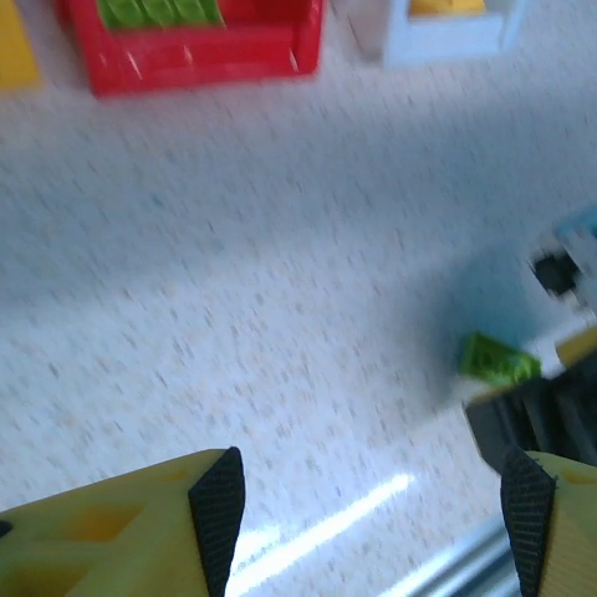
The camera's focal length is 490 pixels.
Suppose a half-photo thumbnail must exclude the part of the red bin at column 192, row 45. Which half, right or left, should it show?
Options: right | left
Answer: right
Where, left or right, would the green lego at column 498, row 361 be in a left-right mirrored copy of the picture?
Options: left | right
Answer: left
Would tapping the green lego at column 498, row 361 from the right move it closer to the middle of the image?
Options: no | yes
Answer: yes
